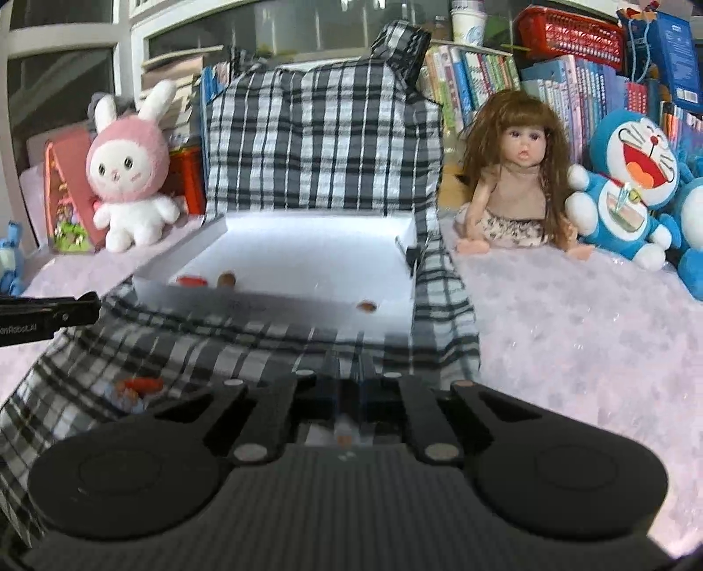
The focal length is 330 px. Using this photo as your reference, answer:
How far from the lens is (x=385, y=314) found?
0.877 feet

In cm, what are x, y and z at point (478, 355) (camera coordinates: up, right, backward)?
(-5.8, 10.0, -23.3)

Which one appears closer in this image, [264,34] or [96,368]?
[96,368]

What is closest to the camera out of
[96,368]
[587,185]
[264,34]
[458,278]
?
[96,368]

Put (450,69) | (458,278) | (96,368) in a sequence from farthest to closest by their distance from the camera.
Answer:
(450,69), (458,278), (96,368)

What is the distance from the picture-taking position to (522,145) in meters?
0.364

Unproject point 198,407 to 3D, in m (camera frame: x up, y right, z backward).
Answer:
(-0.032, -0.038, -0.072)

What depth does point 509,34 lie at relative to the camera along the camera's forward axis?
563 mm

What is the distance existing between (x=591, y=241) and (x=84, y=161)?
0.926m

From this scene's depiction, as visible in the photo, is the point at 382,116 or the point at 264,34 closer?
the point at 382,116

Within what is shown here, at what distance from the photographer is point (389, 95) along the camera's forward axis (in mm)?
450

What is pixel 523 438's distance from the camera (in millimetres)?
55

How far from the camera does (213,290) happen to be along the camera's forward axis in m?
0.290

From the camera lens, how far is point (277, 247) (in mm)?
439

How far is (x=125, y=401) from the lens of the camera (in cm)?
20.2

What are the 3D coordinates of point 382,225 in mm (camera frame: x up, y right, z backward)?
(77, 49, -462)

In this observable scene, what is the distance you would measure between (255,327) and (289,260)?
0.132 m

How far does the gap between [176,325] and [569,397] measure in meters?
0.360

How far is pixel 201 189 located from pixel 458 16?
627 millimetres

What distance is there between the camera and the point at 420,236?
0.464 m

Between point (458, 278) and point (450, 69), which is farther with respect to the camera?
point (450, 69)

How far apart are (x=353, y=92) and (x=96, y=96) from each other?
67.4 centimetres

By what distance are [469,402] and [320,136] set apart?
492 mm
